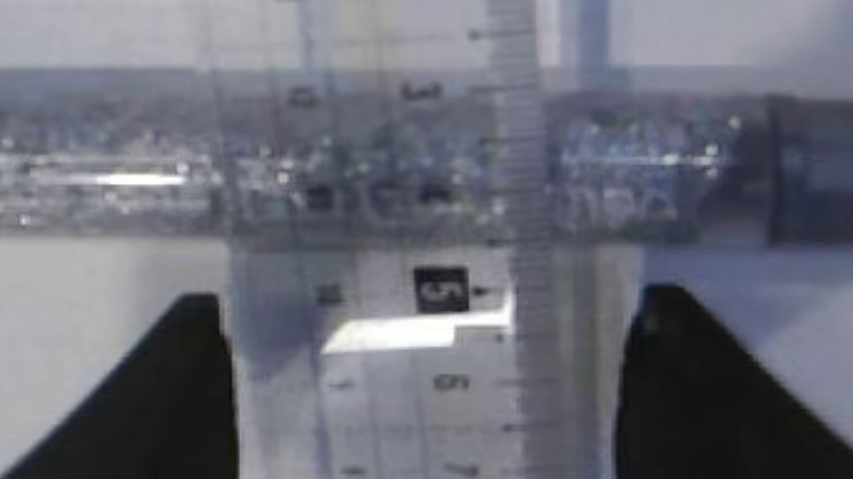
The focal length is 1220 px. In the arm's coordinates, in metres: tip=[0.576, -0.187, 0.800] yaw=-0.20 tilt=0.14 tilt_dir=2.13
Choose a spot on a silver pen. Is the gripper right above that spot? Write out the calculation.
Silver pen: at (455, 165)
Where the gripper would land: (423, 318)
Offset right in the image ≈ 0.003 m
Offset up in the image ≈ 0.017 m
Image right, in the arm's axes = (cos(yaw), sin(yaw)) = (cos(-0.20), sin(-0.20)) = (0.980, -0.199)
Image up, in the arm's axes = (-sin(yaw), cos(yaw)) = (0.199, 0.980)
Move = offset right × image right + offset up × image up = 0.003 × (0.980, -0.199) + 0.017 × (0.199, 0.980) = (0.006, 0.016) m
Goal = tip + move = (0.576, -0.187) + (0.006, 0.016) = (0.582, -0.171) m
Length of the move = √(0.006² + 0.016²) = 0.017 m
Lined up (within 0.02 m)? 0.017 < 0.02, so yes
